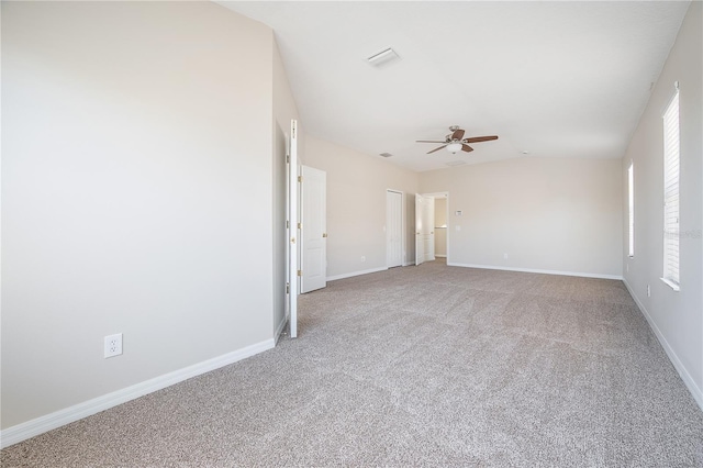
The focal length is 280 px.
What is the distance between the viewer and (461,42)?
2.49 m

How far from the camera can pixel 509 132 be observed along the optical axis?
15.6ft

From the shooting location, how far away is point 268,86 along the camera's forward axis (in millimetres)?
2414

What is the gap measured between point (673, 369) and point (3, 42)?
453cm

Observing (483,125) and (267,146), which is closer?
(267,146)

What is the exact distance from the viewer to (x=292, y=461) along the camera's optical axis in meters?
1.26

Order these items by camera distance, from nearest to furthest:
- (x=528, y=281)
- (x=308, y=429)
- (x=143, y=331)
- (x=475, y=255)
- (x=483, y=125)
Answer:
(x=308, y=429) < (x=143, y=331) < (x=483, y=125) < (x=528, y=281) < (x=475, y=255)

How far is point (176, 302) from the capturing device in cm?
193

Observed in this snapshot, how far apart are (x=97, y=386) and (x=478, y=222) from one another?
7.46 meters

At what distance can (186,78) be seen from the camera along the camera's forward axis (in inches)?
76.7

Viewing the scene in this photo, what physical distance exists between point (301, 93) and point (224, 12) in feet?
4.97

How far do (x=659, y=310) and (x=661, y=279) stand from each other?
0.36m

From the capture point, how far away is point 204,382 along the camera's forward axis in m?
1.92

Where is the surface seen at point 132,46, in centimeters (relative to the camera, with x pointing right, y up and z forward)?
(-134, 115, 173)

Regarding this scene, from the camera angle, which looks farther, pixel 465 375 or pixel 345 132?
pixel 345 132

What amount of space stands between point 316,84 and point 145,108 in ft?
6.82

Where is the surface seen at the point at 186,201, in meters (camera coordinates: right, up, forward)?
(-1.15, 0.22, 1.96)

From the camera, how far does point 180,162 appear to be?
6.33 feet

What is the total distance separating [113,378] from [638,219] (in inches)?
218

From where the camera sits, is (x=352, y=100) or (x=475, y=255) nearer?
(x=352, y=100)

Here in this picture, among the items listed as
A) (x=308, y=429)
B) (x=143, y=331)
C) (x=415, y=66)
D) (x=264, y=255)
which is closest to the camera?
(x=308, y=429)

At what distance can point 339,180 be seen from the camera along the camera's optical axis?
577cm

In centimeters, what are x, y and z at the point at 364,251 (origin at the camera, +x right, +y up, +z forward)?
(29, -39, 640)
